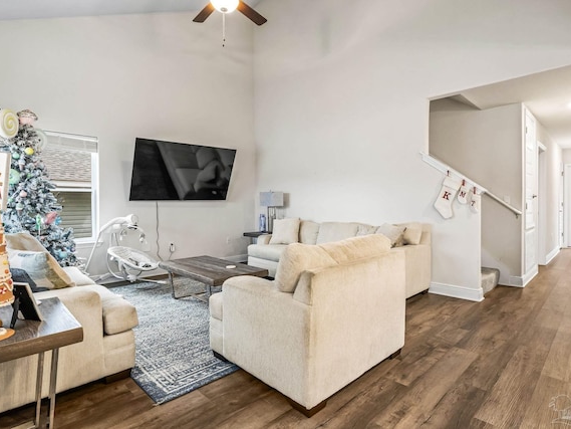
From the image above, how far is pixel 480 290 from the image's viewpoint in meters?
4.06

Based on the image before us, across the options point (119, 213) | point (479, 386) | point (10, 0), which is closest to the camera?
point (479, 386)

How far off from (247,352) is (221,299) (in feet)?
1.45

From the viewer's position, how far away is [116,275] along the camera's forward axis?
16.1ft

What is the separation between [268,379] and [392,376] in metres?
0.89

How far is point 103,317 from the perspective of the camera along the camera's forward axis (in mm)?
2149

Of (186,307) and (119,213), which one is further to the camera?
(119,213)

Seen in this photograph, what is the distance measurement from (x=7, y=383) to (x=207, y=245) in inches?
173

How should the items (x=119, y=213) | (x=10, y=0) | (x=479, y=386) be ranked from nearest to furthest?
1. (x=479, y=386)
2. (x=10, y=0)
3. (x=119, y=213)

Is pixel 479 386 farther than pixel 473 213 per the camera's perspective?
No

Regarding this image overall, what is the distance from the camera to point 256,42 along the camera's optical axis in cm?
678

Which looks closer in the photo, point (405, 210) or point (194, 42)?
point (405, 210)

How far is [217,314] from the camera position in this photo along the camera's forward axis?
245 cm

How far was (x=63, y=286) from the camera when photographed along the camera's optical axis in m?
2.24

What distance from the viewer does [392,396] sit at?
6.76 feet

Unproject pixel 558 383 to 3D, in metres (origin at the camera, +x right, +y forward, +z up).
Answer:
(1.79, 2.21, -1.11)

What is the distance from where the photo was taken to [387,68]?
15.7ft

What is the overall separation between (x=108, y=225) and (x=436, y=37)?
16.6 feet

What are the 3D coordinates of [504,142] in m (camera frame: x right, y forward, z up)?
(3.12, 4.80, 1.03)

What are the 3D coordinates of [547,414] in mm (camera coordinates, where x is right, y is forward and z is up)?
(1472, 1893, -1123)

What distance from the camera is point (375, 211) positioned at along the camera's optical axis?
4.99m

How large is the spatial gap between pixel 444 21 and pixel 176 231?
4959 mm

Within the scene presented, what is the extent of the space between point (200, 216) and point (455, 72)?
4.48 metres
